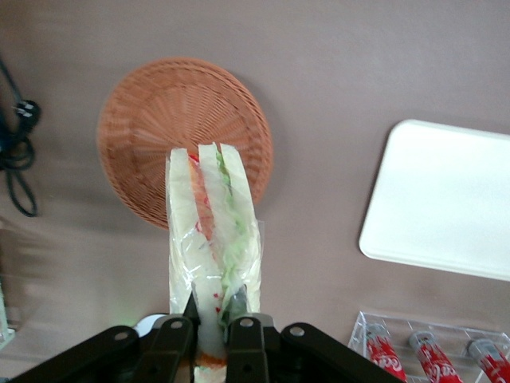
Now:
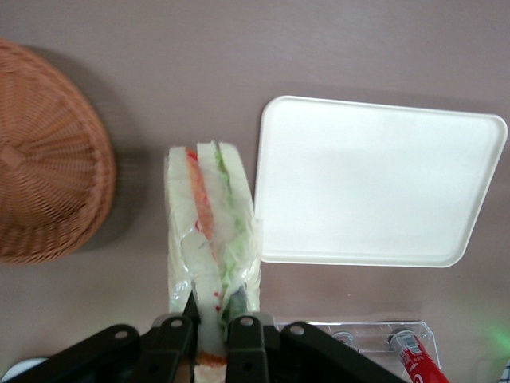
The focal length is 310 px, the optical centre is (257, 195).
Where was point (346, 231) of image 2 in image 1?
[443, 239]
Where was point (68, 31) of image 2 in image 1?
[251, 58]
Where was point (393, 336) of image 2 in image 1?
[472, 343]
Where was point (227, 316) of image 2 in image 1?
on the gripper
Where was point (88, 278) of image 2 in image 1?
hidden
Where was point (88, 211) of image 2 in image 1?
hidden
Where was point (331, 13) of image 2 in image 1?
[461, 56]
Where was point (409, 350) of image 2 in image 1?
[490, 357]
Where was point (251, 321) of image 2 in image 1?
on the gripper
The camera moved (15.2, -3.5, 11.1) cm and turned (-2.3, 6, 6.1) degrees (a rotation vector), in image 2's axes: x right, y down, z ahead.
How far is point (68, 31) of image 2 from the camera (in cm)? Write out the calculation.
Match in image 1: (251, 58)
Lens distortion: small
Corrected for the turn = (251, 58) rotated by (2.3, -6, -6.1) degrees = (202, 45)
Parallax in x = 202 − 68 = 134 px
Pixels from centre = 202 − 257 = -55 px
Depth = (focal length × move right − pixels from centre × move ahead) ÷ parallax = (310 × 15.2 − (-55) × 11.1) ÷ 134 = (4712 − (-610.5)) ÷ 134 = 5322.5 ÷ 134 = 39.7 cm
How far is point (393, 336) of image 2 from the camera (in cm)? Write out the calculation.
Match in image 1: (472, 343)
Lens distortion: small
Corrected for the turn = (472, 343) rotated by (2.3, -6, -6.1) degrees = (437, 299)
Parallax in x = 437 − 393 = 44 px
Pixels from centre = 437 − 257 = 180 px
Depth = (focal length × move right − pixels from centre × move ahead) ÷ parallax = (310 × 15.2 − 180 × 11.1) ÷ 44 = (4712 − 1998) ÷ 44 = 2714 ÷ 44 = 61.7 cm
